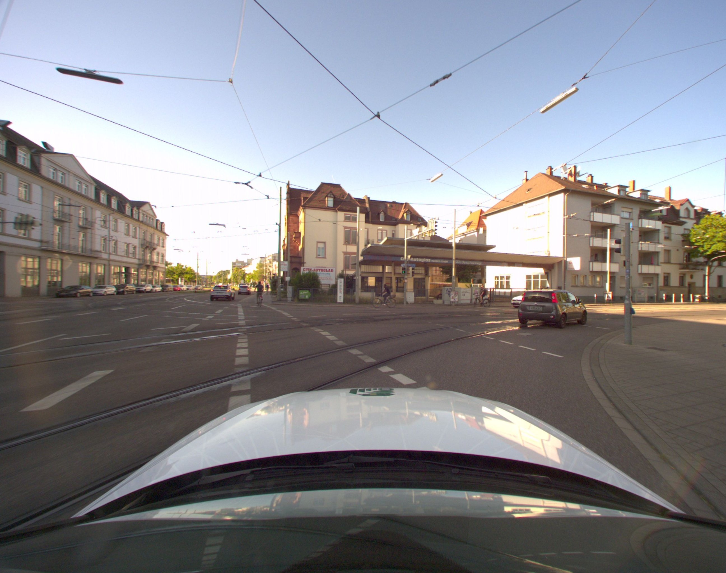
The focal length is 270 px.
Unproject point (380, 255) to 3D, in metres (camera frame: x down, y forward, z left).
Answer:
(-2.54, 24.04, -1.12)

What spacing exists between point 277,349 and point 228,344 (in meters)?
1.39

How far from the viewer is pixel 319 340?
24.2ft

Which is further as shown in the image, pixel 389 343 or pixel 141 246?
pixel 141 246

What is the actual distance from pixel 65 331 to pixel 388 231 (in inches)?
1812

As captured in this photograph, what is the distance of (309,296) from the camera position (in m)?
24.1

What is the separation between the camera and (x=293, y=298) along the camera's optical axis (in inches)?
1055

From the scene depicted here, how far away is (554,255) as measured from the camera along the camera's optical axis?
31.2m

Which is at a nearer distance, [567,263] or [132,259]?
[567,263]

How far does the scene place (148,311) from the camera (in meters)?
15.0

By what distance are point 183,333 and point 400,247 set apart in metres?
17.7

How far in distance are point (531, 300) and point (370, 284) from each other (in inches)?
1117

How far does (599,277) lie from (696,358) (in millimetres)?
34429

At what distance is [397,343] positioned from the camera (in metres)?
7.19

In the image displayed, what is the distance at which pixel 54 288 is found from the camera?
33417 millimetres

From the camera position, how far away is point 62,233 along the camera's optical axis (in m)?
34.5

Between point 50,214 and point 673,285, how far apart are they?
79.7m

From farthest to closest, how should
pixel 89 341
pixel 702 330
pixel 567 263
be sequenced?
pixel 567 263 → pixel 702 330 → pixel 89 341

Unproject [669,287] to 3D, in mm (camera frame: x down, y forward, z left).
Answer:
(292, 36272, -40309)

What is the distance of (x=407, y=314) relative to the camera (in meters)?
14.8

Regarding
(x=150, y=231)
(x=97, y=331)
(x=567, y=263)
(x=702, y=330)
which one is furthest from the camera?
(x=150, y=231)

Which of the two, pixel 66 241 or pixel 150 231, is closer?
pixel 66 241

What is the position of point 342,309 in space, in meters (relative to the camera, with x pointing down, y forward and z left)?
(1.55, 17.23, 1.62)
